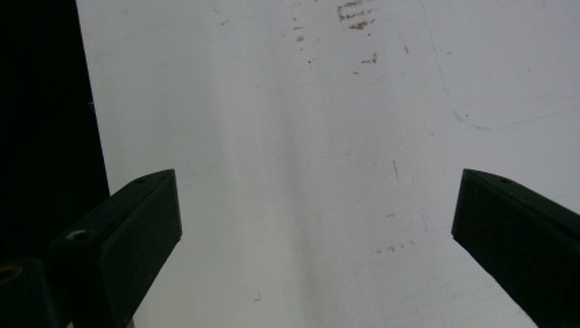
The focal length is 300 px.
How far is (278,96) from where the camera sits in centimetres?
25.5

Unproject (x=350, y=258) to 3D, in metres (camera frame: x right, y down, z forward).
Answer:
(0.050, 0.078, 0.243)

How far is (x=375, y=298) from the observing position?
0.24m

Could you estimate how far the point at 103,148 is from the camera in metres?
0.25

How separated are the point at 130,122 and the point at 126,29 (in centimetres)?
8.3

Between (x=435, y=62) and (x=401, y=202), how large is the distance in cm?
12.9

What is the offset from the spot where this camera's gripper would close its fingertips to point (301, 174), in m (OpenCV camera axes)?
(0.001, 0.002, 0.136)

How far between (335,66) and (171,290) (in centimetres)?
23.1

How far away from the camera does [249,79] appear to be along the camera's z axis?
255mm

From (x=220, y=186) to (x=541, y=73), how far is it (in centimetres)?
29.9

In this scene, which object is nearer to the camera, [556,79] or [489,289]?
[489,289]

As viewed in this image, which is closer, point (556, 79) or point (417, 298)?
point (417, 298)

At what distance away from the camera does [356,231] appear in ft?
0.80

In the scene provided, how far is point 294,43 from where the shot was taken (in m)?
0.26

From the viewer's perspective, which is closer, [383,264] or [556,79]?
[383,264]

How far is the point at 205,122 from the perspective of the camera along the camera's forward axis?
25.1 centimetres

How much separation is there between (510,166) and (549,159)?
35 millimetres

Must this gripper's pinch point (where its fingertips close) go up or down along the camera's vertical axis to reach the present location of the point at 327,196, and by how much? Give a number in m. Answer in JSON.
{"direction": "down", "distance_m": 0.020}

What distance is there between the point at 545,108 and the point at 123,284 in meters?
0.34

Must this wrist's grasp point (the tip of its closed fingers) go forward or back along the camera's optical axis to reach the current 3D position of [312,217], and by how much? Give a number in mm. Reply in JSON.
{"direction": "forward", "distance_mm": 133}

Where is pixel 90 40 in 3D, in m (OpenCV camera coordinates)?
(-0.172, -0.107, 0.255)

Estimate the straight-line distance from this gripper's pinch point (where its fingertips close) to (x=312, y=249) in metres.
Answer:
0.14

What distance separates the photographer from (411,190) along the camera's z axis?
249 mm

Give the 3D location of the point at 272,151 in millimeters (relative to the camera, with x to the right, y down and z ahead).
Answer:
(-14, -11, 250)

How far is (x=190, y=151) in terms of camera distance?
24.8cm
